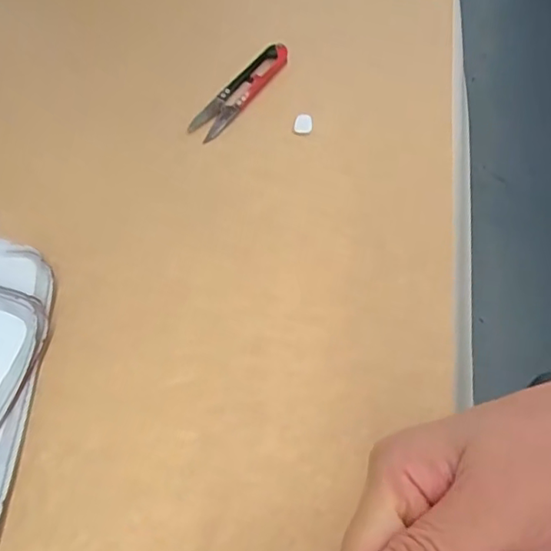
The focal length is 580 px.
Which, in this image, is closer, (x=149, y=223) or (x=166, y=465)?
(x=166, y=465)

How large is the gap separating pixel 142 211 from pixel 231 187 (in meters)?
0.063

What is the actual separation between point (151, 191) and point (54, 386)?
0.483 feet

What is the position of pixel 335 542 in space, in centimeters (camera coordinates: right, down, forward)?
(3.0, 13.3, 29.0)

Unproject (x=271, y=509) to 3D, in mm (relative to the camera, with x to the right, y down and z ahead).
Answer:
(-2, 121, 300)

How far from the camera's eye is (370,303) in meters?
0.357

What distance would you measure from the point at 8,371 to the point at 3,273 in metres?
0.065

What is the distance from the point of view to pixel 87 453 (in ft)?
1.039

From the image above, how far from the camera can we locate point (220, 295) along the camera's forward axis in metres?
0.361

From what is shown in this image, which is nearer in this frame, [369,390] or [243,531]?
[243,531]

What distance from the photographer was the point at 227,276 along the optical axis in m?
0.368

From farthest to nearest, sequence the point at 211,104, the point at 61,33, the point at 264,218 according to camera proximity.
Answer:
the point at 61,33
the point at 211,104
the point at 264,218

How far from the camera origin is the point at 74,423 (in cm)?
32.5

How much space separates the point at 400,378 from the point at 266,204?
0.146 m

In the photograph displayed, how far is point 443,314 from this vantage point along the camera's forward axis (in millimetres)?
345

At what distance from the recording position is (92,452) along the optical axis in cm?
31.7

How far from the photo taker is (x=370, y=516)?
0.203 m

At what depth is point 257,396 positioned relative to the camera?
330mm

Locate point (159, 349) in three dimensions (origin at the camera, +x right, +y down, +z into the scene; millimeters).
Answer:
(-69, 44, 344)

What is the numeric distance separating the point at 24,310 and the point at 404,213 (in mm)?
244

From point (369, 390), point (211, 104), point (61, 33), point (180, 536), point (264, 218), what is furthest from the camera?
point (61, 33)

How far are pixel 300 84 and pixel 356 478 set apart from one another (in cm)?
29.8

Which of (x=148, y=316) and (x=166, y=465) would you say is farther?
(x=148, y=316)
